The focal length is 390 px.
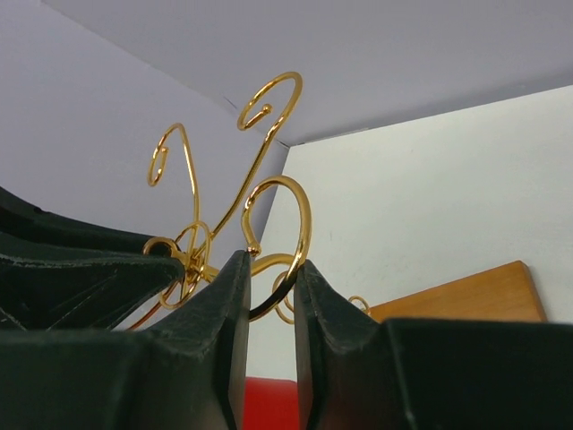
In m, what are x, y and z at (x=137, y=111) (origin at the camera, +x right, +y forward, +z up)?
(-0.251, 0.649, 0.174)

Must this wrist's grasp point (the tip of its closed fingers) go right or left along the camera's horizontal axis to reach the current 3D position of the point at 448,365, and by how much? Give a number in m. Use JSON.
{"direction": "right", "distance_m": 0.019}

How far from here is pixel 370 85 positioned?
0.56 meters

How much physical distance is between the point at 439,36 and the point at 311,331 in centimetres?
44.5

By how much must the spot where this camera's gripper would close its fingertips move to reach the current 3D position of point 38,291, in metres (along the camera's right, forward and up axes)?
(-0.113, 0.033, -0.019)

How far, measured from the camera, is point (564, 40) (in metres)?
0.39

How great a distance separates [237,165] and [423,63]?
0.40 meters

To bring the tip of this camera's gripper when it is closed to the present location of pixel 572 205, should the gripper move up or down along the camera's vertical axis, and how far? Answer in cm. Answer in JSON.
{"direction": "up", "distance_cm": 2.7}

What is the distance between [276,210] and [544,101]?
476mm

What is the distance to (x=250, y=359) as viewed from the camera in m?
0.67

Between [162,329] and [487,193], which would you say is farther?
[487,193]

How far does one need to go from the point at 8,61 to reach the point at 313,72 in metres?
0.44

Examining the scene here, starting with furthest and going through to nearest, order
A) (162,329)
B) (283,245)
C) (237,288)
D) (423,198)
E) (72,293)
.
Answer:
1. (283,245)
2. (423,198)
3. (72,293)
4. (237,288)
5. (162,329)

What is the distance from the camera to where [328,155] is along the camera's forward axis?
2.350 ft

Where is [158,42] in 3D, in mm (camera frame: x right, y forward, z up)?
(-198, 596, 267)

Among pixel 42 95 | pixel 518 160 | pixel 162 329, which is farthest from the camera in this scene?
pixel 42 95

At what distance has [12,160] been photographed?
54.3 centimetres

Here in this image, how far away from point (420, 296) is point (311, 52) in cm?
34.5

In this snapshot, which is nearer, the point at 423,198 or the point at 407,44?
the point at 407,44

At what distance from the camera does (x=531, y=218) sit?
406 millimetres

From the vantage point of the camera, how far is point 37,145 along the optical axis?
56.1 centimetres

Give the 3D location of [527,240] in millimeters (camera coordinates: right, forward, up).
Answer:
(248, 400, -26)

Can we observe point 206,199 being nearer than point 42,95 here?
No

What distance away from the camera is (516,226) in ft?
1.36

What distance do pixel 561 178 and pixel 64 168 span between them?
25.51 inches

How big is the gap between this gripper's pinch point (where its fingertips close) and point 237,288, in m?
0.04

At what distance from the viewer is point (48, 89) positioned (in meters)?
0.57
